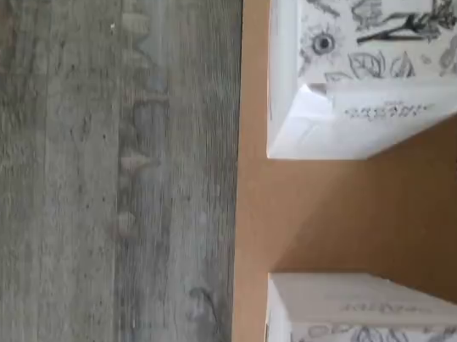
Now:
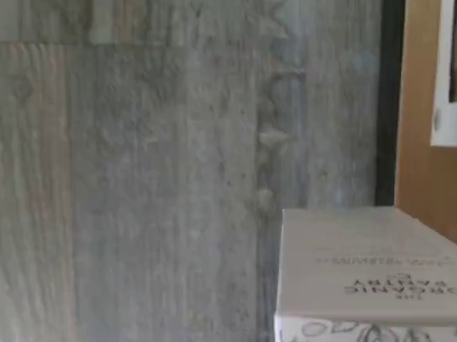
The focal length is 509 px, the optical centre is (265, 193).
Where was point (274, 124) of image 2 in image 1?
[136, 148]
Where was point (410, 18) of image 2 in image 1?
[245, 39]
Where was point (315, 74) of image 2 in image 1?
[178, 102]
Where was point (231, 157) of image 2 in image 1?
[91, 180]
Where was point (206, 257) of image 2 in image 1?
[60, 285]
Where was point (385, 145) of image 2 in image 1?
hidden
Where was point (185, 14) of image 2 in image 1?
[49, 44]
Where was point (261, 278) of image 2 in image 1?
[119, 307]
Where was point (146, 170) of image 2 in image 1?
[1, 193]
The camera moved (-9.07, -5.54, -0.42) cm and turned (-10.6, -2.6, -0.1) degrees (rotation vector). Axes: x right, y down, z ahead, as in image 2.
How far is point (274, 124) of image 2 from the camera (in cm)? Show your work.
Match in image 1: (136, 148)
Lens distortion: small
Corrected for the turn = (136, 148) rotated by (10.6, 2.6, 0.1) degrees = (157, 51)
Disparity in x = 157 − 274 = -117 px
Pixels from centre = 157 − 265 = -108 px
Depth = (focal length × move right − pixels from centre × move ahead) ÷ disparity = (509 × (-9.07) − (-108) × (-0.42)) ÷ (-117) = (-4616.63 − 45.36) ÷ (-117) = -4661.99 ÷ (-117) = 39.8 cm
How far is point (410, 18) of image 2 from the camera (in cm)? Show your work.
Match in image 1: (245, 39)
Lens distortion: small
Corrected for the turn = (245, 39) rotated by (10.6, 2.6, 0.1) degrees = (268, -71)
Disparity in x = 268 − 410 = -142 px
Pixels from centre = 268 − 265 = 3 px
Depth = (focal length × move right − pixels from centre × move ahead) ÷ disparity = (509 × (-9.07) − 3 × (-0.42)) ÷ (-142) = (-4616.63 − (-1.26)) ÷ (-142) = -4615.37 ÷ (-142) = 32.5 cm
